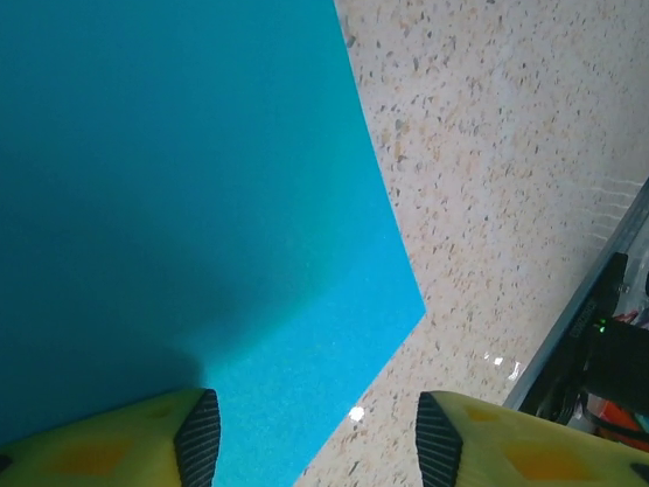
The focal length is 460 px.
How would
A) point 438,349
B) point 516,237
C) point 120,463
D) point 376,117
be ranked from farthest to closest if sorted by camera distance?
1. point 516,237
2. point 438,349
3. point 376,117
4. point 120,463

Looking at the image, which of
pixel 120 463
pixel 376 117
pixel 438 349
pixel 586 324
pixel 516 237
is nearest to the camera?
pixel 120 463

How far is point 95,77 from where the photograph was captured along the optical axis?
0.06 meters

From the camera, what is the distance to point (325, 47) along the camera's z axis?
92mm

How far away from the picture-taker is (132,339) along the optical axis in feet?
0.25

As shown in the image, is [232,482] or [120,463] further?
[232,482]

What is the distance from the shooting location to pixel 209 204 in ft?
0.27

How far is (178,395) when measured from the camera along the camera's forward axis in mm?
83

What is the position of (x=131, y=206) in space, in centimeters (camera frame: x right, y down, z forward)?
(-3.0, -0.6, 7.0)

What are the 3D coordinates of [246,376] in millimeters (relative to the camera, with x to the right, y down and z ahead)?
(-17, 29, 100)

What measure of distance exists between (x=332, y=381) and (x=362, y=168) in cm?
5.9

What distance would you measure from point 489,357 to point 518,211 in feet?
0.25

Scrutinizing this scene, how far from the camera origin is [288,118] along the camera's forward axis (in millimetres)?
90

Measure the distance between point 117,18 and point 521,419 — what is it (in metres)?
0.09

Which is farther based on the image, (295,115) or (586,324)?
(586,324)

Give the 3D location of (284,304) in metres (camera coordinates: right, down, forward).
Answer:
(-0.009, 0.014, 0.103)

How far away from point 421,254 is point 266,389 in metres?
0.07

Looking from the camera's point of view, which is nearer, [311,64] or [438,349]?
[311,64]

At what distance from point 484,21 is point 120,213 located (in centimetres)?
12.1

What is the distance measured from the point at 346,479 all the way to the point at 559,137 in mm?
177

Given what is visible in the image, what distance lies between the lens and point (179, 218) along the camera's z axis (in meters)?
0.08

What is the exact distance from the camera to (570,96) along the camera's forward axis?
8.30 inches

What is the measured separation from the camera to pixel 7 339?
0.06 metres
